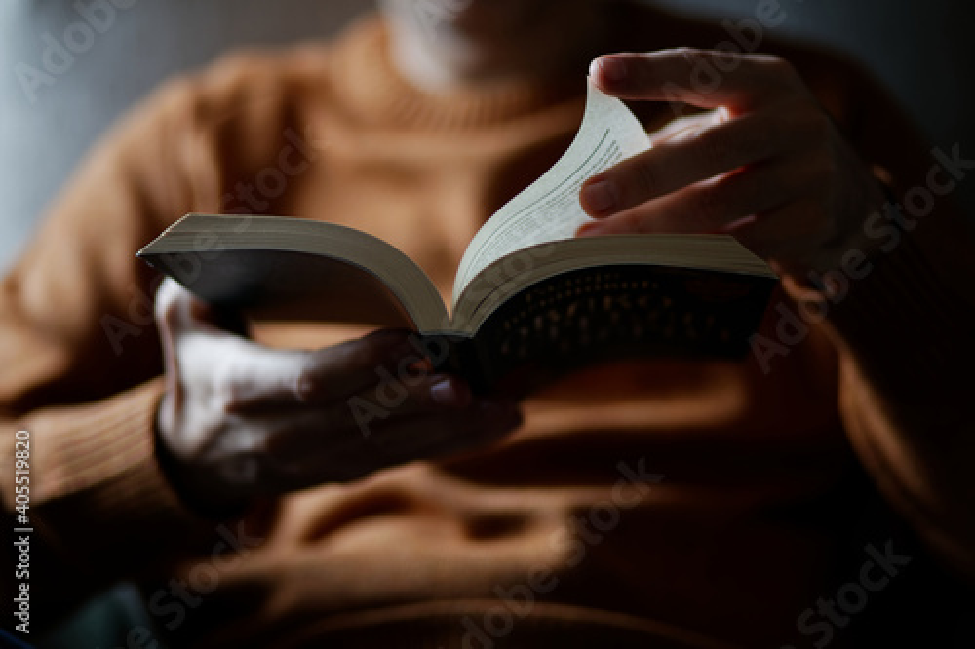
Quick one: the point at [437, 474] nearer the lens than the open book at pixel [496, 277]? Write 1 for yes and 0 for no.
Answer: 0
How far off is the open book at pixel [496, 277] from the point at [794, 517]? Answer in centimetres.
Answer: Approximately 24.4cm.
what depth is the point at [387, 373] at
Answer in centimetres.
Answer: Approximately 45.5cm.
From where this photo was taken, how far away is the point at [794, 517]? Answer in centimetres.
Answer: Approximately 58.2cm.
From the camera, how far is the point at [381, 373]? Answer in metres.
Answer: Approximately 0.454m.
